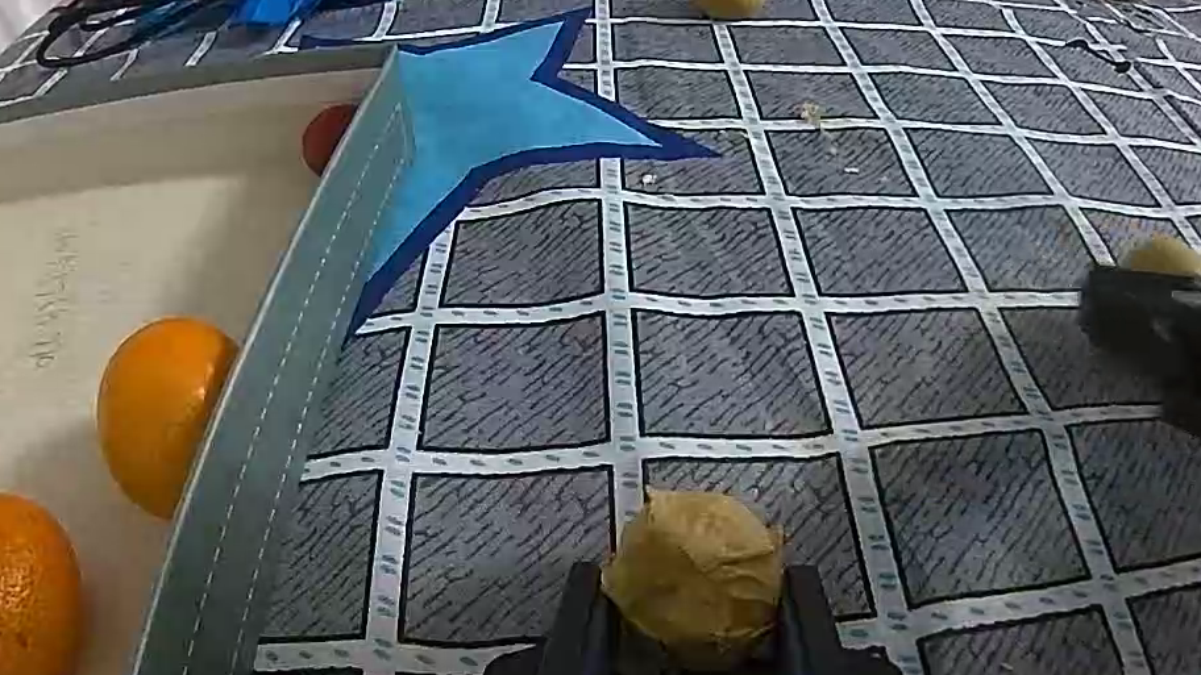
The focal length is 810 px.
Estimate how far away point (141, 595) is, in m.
0.12
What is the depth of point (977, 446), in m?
0.15
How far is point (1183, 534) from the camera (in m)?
0.14
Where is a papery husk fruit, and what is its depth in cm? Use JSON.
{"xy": [698, 592], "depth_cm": 10.7}
